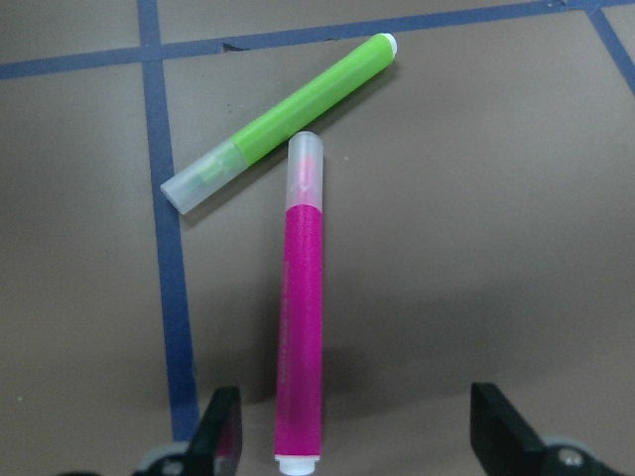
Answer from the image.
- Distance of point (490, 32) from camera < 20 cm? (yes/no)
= no
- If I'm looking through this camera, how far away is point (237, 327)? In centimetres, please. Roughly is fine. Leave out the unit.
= 18
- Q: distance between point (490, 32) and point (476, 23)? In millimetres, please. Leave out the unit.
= 9
